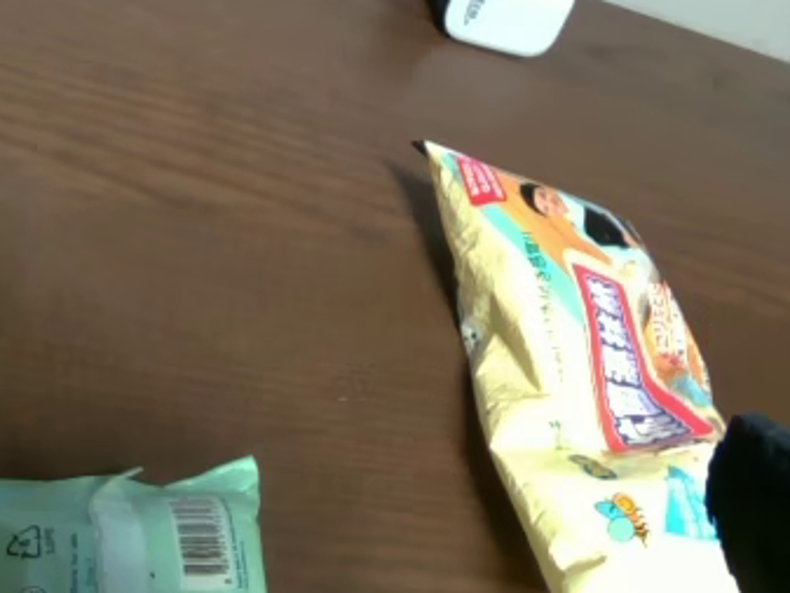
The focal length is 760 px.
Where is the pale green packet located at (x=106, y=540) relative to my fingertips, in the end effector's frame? left 2.3 inches, down 3.6 inches, forward 2.4 inches
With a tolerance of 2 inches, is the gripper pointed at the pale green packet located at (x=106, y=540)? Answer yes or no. no
